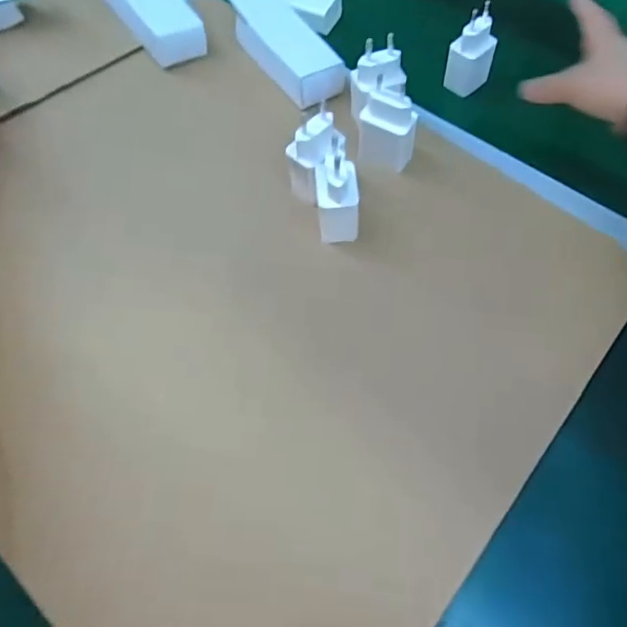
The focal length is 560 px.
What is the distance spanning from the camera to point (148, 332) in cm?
43.2

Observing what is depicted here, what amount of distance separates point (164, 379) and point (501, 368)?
262mm

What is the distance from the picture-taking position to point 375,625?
451 mm

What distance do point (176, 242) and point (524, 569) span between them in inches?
12.39

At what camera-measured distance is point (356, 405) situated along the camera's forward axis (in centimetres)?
48.5

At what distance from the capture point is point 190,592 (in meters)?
0.431

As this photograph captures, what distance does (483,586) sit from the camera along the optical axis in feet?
1.023

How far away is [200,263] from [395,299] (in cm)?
16.4

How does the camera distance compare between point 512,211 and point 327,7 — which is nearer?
point 512,211

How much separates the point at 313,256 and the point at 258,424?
140 mm

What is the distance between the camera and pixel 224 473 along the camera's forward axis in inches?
17.96

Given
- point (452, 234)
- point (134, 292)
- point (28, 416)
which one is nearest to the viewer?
point (28, 416)

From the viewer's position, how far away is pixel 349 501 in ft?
1.557

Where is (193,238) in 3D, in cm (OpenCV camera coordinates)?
(-9.1, -6.0, 44.5)

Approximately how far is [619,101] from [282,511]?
1.248 ft

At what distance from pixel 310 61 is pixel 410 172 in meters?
0.123

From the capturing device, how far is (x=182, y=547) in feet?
1.428

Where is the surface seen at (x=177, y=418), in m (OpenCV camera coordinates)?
(-0.097, 0.074, 0.443)

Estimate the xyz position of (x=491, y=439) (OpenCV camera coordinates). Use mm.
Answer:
(145, 101, 461)

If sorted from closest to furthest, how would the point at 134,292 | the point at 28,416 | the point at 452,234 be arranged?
1. the point at 28,416
2. the point at 134,292
3. the point at 452,234

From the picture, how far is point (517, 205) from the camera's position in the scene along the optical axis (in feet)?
1.442

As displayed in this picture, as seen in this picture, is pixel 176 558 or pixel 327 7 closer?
pixel 176 558

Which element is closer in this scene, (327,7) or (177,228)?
(177,228)
